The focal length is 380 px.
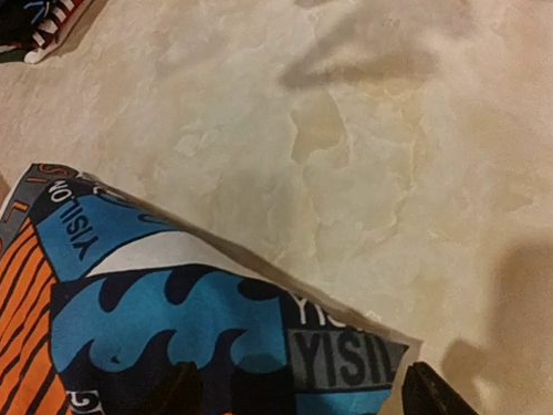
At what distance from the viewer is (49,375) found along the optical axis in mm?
122

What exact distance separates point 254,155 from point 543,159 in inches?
5.66

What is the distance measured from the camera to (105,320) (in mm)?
126

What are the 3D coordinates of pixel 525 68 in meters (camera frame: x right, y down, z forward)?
(0.126, -0.070, 0.153)

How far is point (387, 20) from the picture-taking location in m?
0.191

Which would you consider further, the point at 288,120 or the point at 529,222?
the point at 288,120

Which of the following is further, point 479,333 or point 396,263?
point 396,263

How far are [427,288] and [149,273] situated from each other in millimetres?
111

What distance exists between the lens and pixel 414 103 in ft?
0.562

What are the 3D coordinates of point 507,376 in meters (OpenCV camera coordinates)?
(0.092, 0.070, 0.122)

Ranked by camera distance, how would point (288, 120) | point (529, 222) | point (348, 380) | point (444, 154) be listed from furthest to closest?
point (288, 120), point (444, 154), point (529, 222), point (348, 380)

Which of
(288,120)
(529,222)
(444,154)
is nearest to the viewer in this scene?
(529,222)

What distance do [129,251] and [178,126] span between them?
0.357 feet

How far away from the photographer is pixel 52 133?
286mm

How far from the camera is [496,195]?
144 mm

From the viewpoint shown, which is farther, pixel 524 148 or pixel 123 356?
pixel 524 148

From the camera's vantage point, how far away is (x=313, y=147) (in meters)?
0.185

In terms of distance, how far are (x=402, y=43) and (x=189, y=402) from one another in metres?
0.192

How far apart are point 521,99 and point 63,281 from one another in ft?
0.727

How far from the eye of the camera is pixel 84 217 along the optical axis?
158mm

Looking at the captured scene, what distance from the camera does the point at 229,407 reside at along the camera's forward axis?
0.363 feet

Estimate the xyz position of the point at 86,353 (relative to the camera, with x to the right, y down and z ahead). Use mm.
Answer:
(-70, 54, 121)

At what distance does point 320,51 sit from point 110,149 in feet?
0.513
